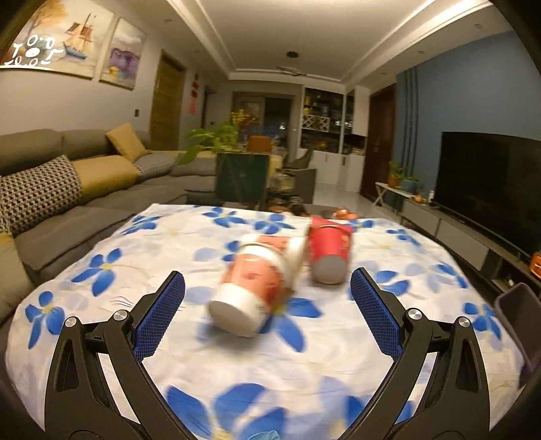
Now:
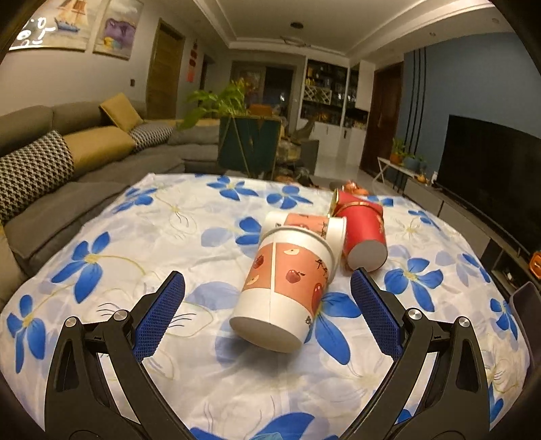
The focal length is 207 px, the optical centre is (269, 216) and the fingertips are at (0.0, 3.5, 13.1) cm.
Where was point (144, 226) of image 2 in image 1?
[148, 245]
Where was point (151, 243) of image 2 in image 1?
[154, 257]
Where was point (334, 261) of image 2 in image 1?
[292, 272]
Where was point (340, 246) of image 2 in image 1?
[298, 260]
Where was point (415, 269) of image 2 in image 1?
[382, 280]
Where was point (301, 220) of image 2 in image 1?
[266, 239]
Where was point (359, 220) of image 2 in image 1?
[324, 239]
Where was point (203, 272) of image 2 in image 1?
[194, 279]
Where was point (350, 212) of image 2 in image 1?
[318, 233]
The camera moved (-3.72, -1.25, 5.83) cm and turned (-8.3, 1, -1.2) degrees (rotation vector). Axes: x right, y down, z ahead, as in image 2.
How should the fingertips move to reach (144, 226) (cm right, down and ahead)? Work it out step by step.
Match in image 1: (148, 245)
Lens distortion: too large to triangulate
Depth ≈ 23.0 cm
Right of the camera ≈ -16.1 cm
Down from the camera ≈ 1.3 cm
Offset = (right, down, depth) − fingertips = (-16.1, 1.3, 23.0) − (0.0, 3.5, 13.1) = (-16.1, -2.2, 9.9) cm
Between the fingers? no
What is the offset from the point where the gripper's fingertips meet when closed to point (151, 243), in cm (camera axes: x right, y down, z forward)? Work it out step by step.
Match in image 1: (154, 257)
Lens distortion: too large to triangulate
Depth ≈ 20.4 cm
Right of the camera ≈ -13.3 cm
Down from the camera ≈ 3.1 cm
Offset = (right, down, depth) − fingertips = (-13.3, 3.1, 20.4) − (0.0, 3.5, 13.1) = (-13.3, -0.4, 7.3) cm
Between the fingers? no
